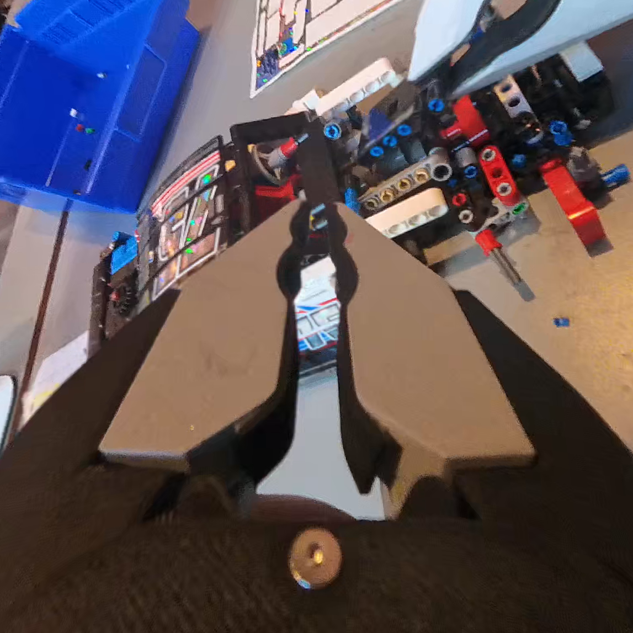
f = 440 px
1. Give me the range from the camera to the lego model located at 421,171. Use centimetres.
Around 16.4 centimetres
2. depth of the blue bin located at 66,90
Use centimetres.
Around 53.7 centimetres
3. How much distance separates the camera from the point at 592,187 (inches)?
Around 6.2 inches
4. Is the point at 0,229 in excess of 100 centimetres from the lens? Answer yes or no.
Yes
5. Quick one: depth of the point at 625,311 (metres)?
Around 0.148 metres
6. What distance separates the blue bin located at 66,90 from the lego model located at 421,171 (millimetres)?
Around 572 millimetres
